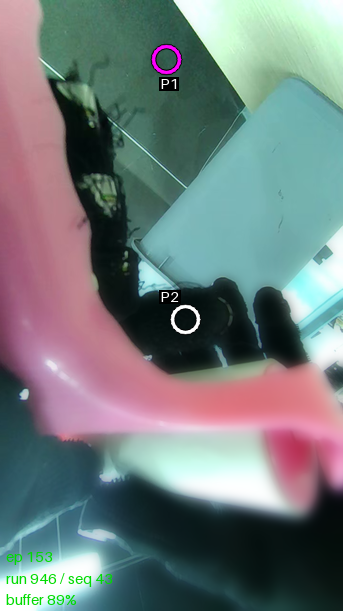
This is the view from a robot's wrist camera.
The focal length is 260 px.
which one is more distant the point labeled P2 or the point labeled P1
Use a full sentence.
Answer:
Of the point labeled P2 and the point labeled P1, the one with the larger depth is the point labeled P1.
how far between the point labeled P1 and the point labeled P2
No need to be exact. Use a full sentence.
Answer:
The direct distance between the point labeled P1 and the point labeled P2 works out to 477 mm.
